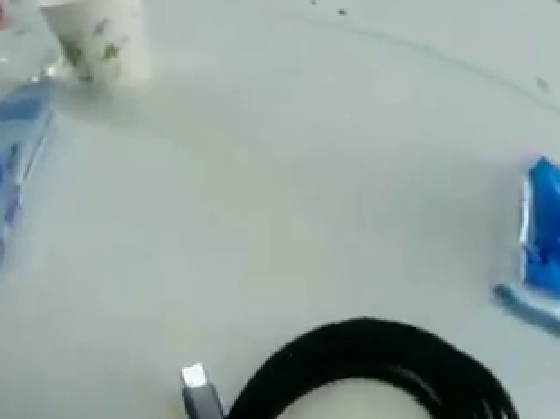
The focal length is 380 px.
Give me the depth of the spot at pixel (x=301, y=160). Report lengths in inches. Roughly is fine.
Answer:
I'd say 8 inches.
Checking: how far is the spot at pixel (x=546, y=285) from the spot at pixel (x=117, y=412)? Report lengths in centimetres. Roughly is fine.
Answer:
19 centimetres
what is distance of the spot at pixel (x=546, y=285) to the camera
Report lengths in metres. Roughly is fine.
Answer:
It's about 0.15 metres away.
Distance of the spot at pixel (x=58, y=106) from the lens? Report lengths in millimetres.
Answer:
It's 235 millimetres away.
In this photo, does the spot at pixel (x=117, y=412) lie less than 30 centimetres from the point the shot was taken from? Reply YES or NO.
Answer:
YES.
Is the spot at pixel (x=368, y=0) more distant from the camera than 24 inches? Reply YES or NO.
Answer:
NO.
